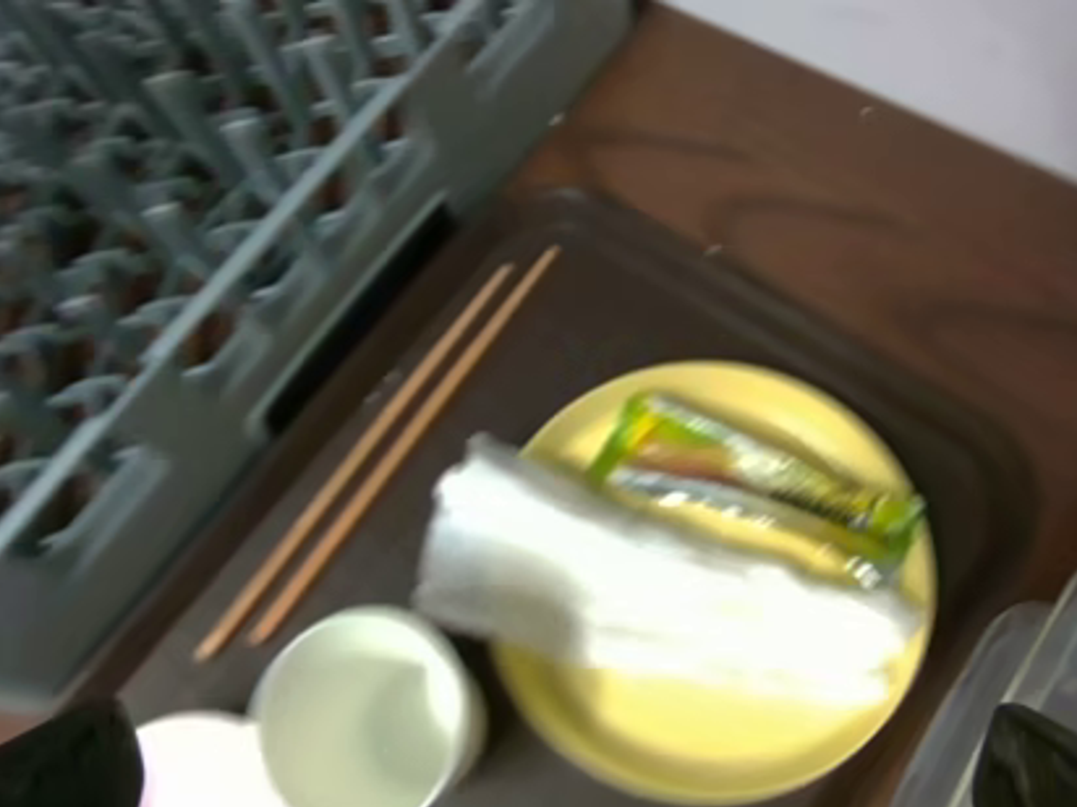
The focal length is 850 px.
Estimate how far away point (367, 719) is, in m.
0.33
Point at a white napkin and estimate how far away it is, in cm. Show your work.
Location: (568, 575)
Edges: (436, 520), (888, 691)
Size in the image = √((888 - 436)² + (691 - 520)²) = 483 px
True size ≈ 19.7 cm
Distance from the camera = focal length · true size / size in the image = 850 · 19.7 / 483 = 34.7 cm
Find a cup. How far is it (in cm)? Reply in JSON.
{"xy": [364, 701], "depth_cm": 33.0}
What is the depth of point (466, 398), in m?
0.41
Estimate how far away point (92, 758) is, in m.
0.09
